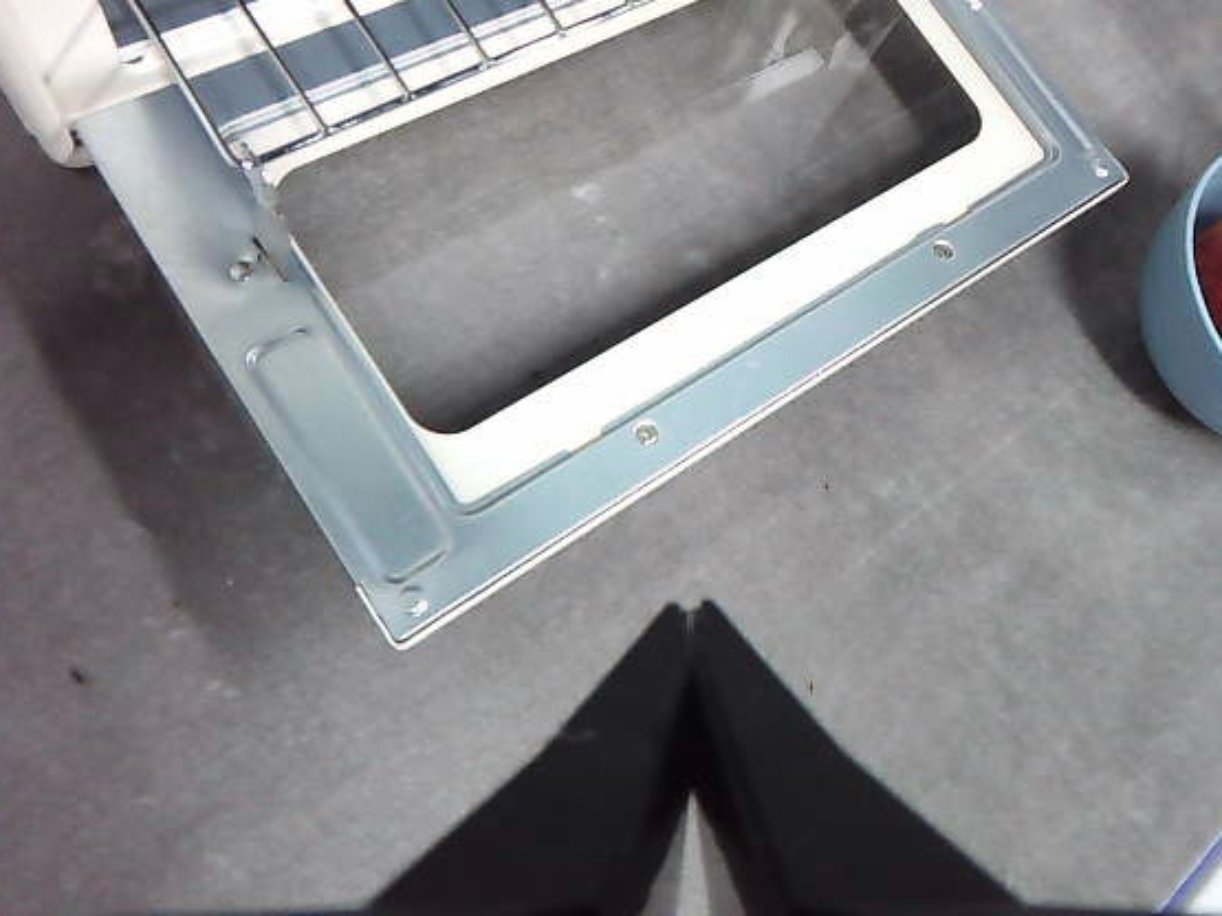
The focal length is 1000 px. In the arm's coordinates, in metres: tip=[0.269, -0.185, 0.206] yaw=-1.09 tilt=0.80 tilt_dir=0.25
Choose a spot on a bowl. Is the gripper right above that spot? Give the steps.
Bowl: pixel (1181, 280)
Spot straight below the gripper: (551, 747)
Offset right in the image ≈ 0.201 m
Offset up in the image ≈ 0.149 m
Image right, in the arm's axes = (cos(yaw), sin(yaw)) = (cos(-1.09), sin(-1.09)) = (0.462, -0.887)
Image up, in the arm's axes = (-sin(yaw), cos(yaw)) = (0.887, 0.462)
Move = offset right · image right + offset up · image up = 0.201 · (0.462, -0.887) + 0.149 · (0.887, 0.462) = (0.225, -0.109) m
Target = tip + move = (0.269, -0.185) + (0.225, -0.109) = (0.494, -0.294) m
Length of the move = √(0.225² + (-0.109)²) = 0.250 m
Lined up (within 0.02 m)? 0.250 ≥ 0.02, so no
